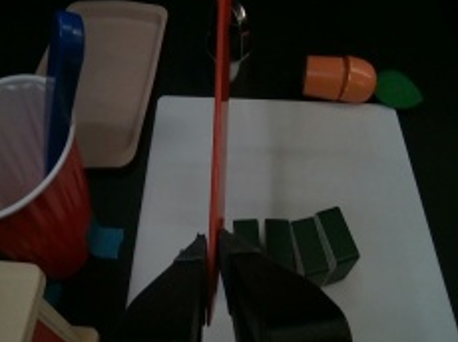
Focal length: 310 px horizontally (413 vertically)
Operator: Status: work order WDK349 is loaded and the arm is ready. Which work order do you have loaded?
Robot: Work order WDK349 is loaded.
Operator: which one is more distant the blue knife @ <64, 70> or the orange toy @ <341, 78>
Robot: The orange toy is the farther one.
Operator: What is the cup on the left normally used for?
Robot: A cup is normally used for holding drinks.
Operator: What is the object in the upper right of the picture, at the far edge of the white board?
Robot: It looks like a toy carrot with a leafy top.
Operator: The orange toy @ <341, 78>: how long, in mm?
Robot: It's 74 millimetres long.
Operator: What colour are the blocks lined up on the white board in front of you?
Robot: The blocks are dark green.
